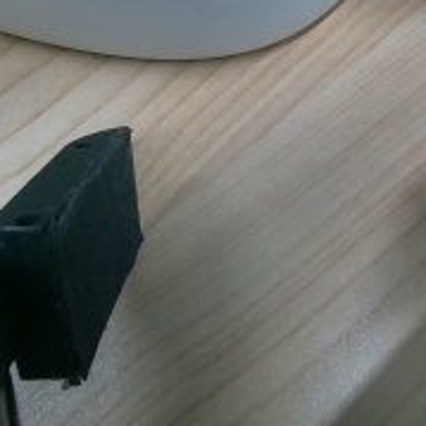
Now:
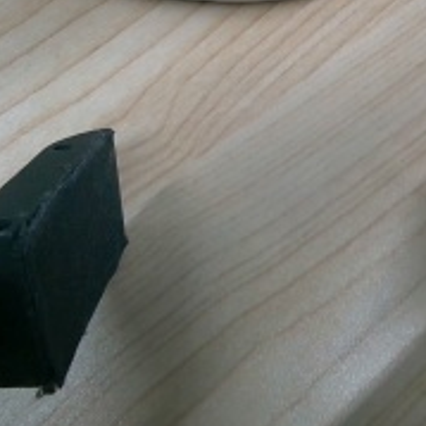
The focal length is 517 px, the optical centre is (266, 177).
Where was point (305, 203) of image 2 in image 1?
[256, 281]
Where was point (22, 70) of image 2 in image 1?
out of view
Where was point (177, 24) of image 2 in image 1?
[123, 85]
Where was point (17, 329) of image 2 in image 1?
on the gripper
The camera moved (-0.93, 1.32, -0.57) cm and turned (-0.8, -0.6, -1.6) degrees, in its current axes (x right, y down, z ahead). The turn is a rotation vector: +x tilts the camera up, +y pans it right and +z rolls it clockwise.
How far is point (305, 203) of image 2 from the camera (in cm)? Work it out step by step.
Match in image 1: (256, 281)
Lens distortion: small
Without the rotation = (256, 281) rotated by (0.8, 0.6, 1.6) degrees = (259, 273)
Shift in y = 273 - 203 = 70 px
Pixels from centre = 273 - 177 = 96 px
Depth = (focal length * move down - pixels from centre * move ahead) / shift = (517 * 1.32 - 96 * (-0.57)) / 70 = (682.44 - (-54.72)) / 70 = 737.16 / 70 = 10.5 cm
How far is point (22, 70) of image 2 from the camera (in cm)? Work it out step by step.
Match in image 1: out of view, so can't triangulate
Depth: about 11.8 cm
